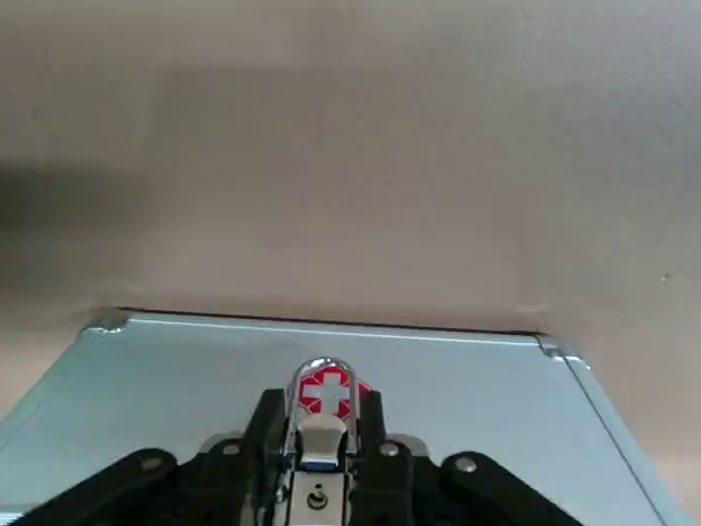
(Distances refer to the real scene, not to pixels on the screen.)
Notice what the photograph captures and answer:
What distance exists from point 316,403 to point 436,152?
11.4cm

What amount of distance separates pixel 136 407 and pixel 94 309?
0.284ft

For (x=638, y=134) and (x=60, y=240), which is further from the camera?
(x=60, y=240)

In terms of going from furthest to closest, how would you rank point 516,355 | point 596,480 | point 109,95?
point 516,355
point 109,95
point 596,480

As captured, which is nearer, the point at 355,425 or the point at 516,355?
the point at 355,425

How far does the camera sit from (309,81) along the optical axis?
0.577 ft

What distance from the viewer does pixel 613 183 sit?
0.193m

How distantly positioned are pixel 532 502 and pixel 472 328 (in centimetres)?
14.8

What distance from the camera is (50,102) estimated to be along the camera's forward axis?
0.595 feet

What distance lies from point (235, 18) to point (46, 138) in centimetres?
9.8

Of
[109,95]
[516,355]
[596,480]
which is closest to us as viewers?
[596,480]

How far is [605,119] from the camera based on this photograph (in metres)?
0.181

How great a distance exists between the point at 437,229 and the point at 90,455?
0.163 meters

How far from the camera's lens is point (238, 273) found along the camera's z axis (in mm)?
219

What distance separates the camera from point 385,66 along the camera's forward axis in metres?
0.173

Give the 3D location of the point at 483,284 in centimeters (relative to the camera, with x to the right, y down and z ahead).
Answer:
(6.5, 1.0, 21.9)

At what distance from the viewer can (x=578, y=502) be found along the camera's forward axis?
144mm

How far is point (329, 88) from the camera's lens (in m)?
0.177

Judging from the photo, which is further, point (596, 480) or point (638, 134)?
point (638, 134)

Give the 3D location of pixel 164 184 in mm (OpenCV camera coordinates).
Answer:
(-83, -35, 197)

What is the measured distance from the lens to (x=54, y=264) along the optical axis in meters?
0.218

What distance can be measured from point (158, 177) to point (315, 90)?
0.080 m

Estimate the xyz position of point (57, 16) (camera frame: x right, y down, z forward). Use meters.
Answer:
(-0.110, -0.093, 0.166)
